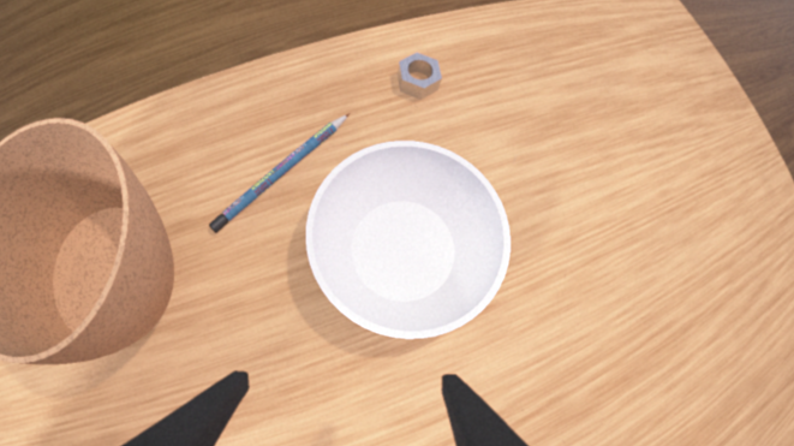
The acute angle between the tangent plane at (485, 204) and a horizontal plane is 67°.
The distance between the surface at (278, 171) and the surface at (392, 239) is 10 cm.
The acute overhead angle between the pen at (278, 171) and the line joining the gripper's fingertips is 45°.
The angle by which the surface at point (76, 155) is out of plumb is 5°.
